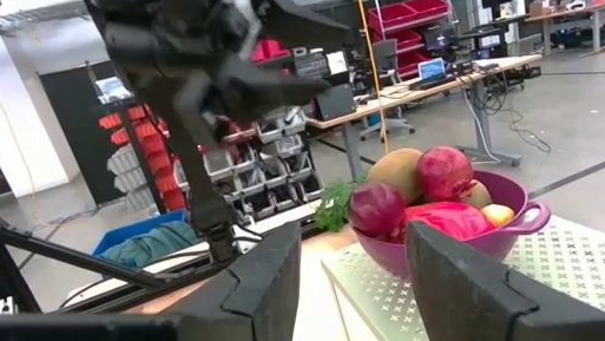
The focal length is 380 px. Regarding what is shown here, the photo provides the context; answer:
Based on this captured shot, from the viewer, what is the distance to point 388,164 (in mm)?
358

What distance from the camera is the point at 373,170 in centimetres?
36.4

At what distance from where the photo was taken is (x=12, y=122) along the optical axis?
4.674 meters

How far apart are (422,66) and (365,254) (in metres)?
2.567

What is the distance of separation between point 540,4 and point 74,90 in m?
5.960

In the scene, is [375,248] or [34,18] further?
[34,18]

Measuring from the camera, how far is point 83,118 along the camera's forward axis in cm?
378.8

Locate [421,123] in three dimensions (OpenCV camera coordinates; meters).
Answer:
(1.455, -0.575, 4.601)

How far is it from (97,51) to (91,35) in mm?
190

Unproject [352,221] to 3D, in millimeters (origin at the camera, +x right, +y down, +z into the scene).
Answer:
(42, 43, 322)

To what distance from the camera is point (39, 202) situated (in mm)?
4703

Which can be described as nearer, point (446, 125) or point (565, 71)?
point (446, 125)

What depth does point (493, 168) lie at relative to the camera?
292.5 cm

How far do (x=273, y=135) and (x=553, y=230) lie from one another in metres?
2.109

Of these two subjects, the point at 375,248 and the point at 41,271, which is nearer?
the point at 375,248

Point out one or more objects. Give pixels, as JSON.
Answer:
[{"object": "bowl", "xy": [462, 237]}]

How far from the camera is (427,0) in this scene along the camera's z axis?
4.847m

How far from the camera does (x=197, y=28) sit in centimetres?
30.8
